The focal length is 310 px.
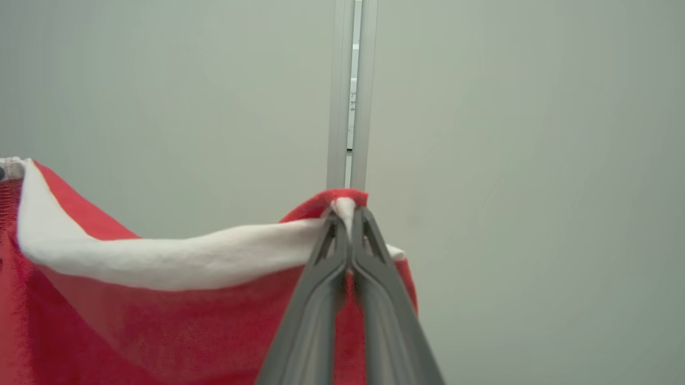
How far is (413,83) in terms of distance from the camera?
0.489m

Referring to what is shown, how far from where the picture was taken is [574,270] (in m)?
0.496

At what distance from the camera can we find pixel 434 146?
1.636ft

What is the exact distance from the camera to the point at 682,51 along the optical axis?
42.5cm

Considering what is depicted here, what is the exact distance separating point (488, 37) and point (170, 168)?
22.97 inches

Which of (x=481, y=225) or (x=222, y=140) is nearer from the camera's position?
(x=481, y=225)

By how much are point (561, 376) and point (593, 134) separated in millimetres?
407

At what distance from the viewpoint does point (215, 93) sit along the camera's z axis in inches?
21.46

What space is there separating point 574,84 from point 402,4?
28.1 centimetres

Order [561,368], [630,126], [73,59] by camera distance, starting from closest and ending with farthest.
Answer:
[630,126]
[561,368]
[73,59]

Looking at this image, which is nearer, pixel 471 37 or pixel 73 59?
pixel 471 37

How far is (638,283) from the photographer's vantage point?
0.483m

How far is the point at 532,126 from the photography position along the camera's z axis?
0.474 m

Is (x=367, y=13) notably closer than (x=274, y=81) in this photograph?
Yes

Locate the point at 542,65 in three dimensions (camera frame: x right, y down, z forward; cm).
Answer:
(29.7, -18.9, 45.9)

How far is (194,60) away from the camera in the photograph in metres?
0.542

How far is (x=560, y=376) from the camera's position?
525 millimetres

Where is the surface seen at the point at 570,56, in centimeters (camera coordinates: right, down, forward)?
(33.4, -20.0, 45.2)

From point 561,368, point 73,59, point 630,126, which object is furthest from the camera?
point 73,59

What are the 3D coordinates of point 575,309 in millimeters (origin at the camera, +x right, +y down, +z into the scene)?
(380, 190, 504)

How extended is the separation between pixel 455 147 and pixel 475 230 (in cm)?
14.0

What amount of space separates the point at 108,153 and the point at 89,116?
0.079m

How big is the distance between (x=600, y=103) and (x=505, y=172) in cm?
16.4
